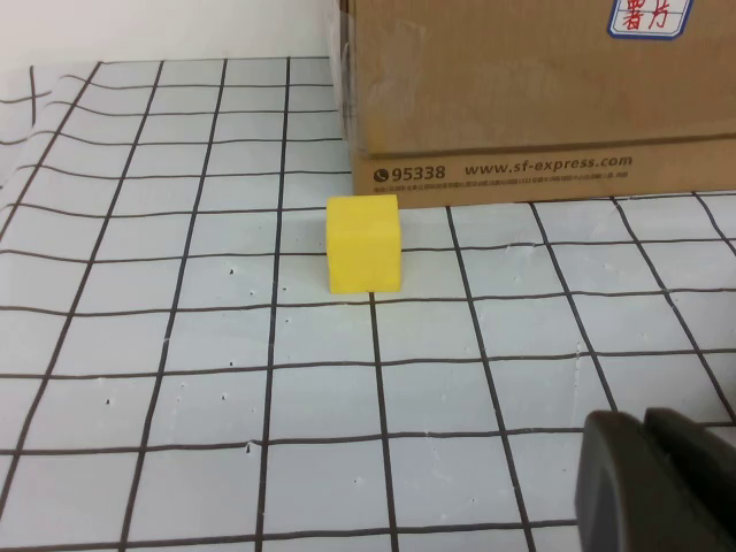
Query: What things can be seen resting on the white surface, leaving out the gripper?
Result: A yellow cube and a cardboard box.
Query: How far back from the lens is the spot at 562,372?
Result: 32.8 centimetres.
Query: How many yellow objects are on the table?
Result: There is one yellow object on the table.
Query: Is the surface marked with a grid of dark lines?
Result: Yes, it is.
Query: So how far away from us is the yellow cube near 365,242 in this picture?
Result: 35.1 centimetres.
Query: Work out how much farther the spot at 309,158 lies from the camera than the spot at 688,127 does.
Result: 7.8 centimetres.
Query: Estimate the camera's range to the spot at 723,455.
Result: 9.3 centimetres.
